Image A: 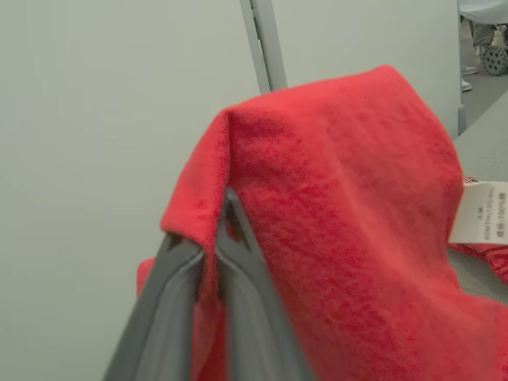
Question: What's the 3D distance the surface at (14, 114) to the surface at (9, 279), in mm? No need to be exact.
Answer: Around 236 millimetres.

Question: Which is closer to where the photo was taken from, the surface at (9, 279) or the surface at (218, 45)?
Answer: The surface at (9, 279).

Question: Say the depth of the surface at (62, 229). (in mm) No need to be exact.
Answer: Around 501 millimetres.

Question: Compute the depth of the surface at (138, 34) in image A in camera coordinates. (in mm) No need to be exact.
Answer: Around 524 millimetres.

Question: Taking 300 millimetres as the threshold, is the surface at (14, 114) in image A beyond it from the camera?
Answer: Yep.

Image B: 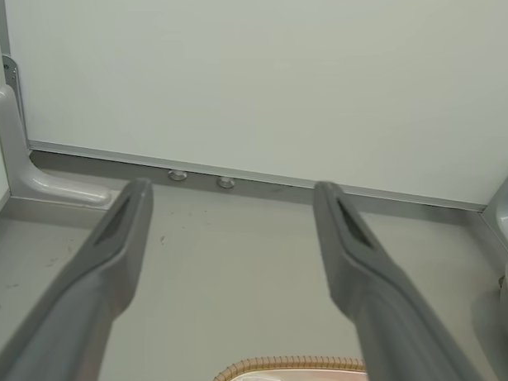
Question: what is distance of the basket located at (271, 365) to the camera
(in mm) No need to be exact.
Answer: Around 417 millimetres.

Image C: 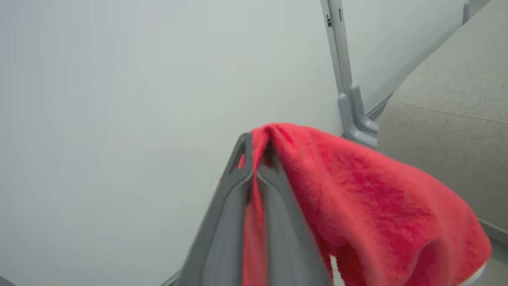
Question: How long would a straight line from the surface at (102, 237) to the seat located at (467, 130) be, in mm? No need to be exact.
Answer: Around 766 millimetres.

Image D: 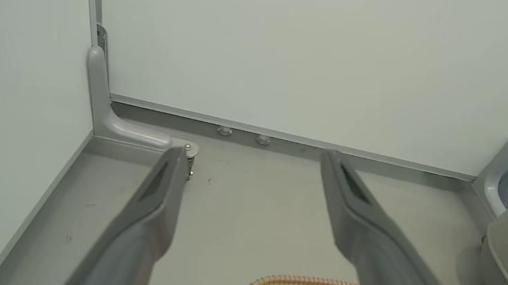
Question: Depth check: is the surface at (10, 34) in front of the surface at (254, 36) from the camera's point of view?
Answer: Yep.

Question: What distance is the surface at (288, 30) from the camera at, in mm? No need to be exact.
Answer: Around 638 millimetres.

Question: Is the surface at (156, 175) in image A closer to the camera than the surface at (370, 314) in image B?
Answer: Nope.

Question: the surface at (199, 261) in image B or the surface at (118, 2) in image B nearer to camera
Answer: The surface at (118, 2) in image B.

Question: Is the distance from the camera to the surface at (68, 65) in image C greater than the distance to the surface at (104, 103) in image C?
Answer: Nope.

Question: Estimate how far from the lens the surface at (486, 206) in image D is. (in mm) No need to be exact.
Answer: Around 800 millimetres.

